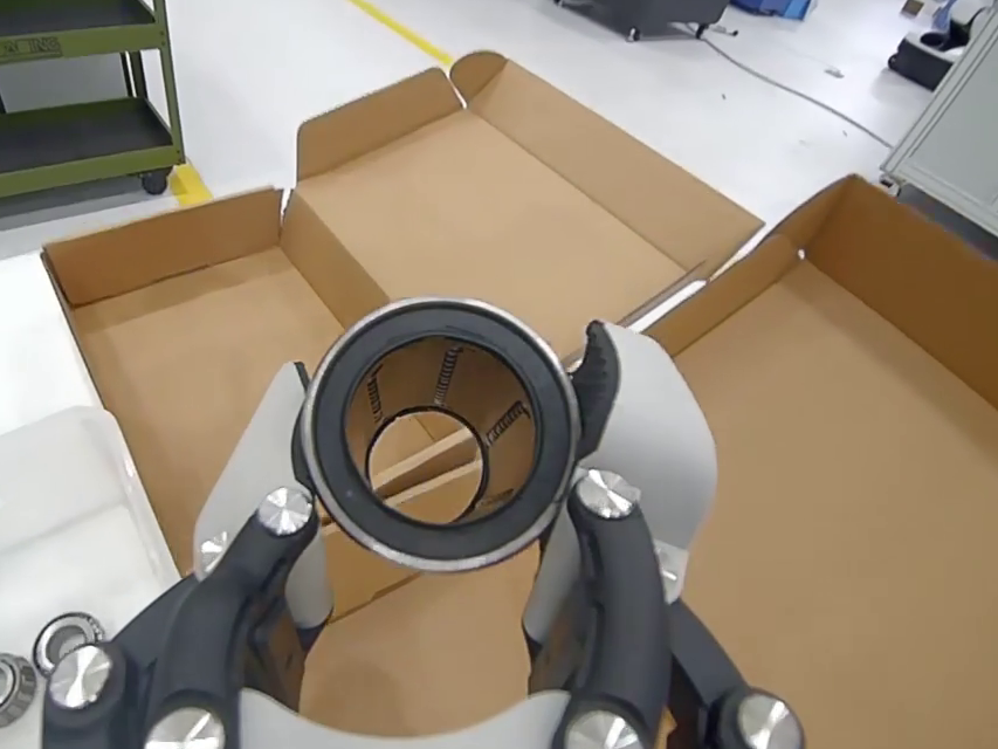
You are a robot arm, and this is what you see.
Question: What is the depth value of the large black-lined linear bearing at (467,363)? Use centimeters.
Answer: 11.1

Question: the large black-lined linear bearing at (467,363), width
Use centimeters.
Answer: 5.0

